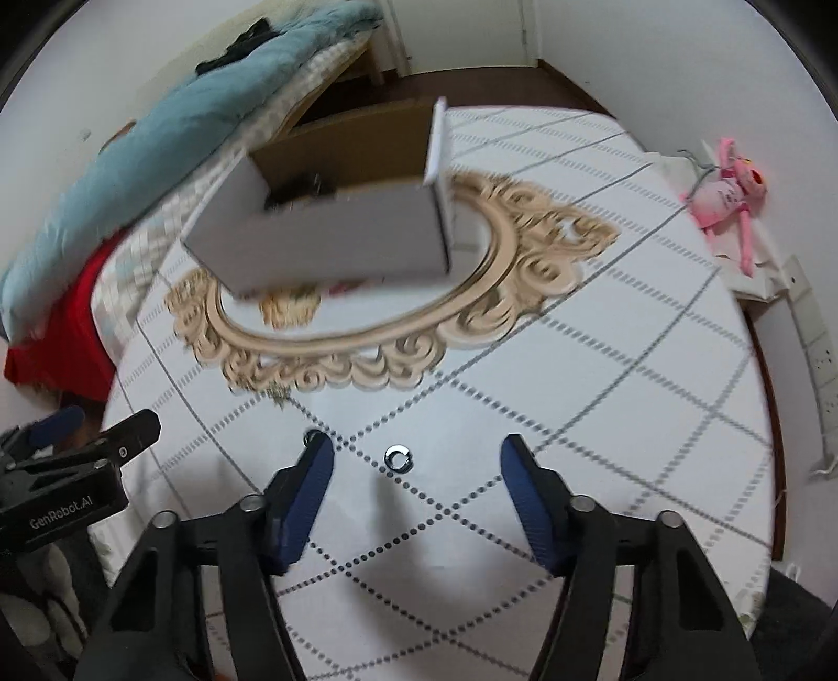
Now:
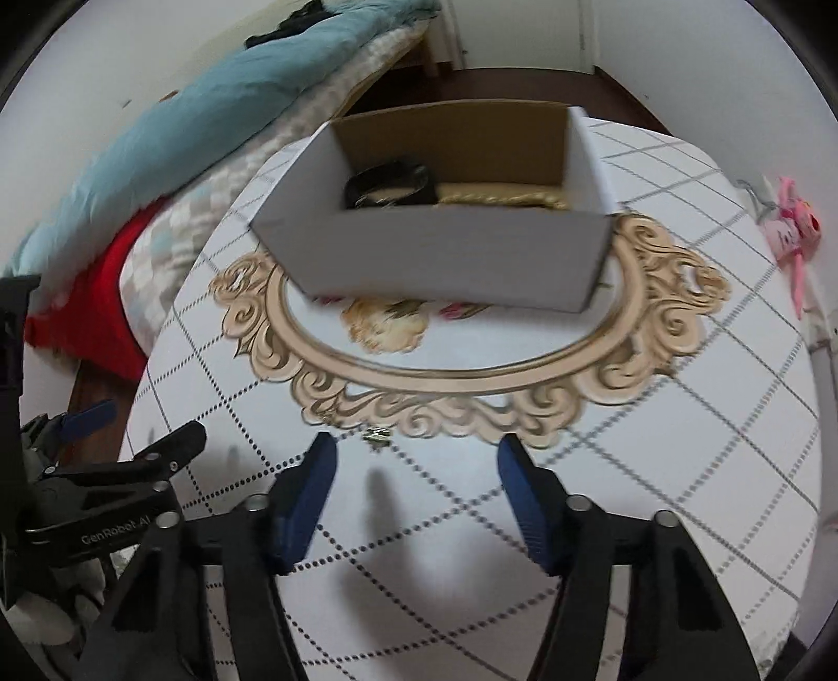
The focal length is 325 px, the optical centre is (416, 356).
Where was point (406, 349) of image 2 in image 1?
[303, 322]
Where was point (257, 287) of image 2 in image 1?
[200, 294]
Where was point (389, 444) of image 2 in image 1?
[289, 399]
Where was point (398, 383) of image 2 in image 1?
[296, 350]
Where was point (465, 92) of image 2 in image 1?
[409, 99]
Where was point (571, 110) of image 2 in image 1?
[436, 106]
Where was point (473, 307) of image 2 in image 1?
[355, 281]
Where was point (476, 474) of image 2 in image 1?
[354, 414]
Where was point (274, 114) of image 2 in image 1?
[218, 142]
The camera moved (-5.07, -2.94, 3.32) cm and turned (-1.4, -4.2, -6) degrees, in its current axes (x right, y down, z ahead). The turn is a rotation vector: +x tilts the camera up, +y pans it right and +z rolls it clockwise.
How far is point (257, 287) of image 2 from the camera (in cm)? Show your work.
Match in image 1: (200, 294)
Lens distortion: too large to triangulate
Estimated depth ≈ 22.5 cm
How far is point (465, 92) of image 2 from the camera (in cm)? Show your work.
Match in image 1: (409, 99)
Lens distortion: too large to triangulate
Estimated depth ≈ 123.1 cm
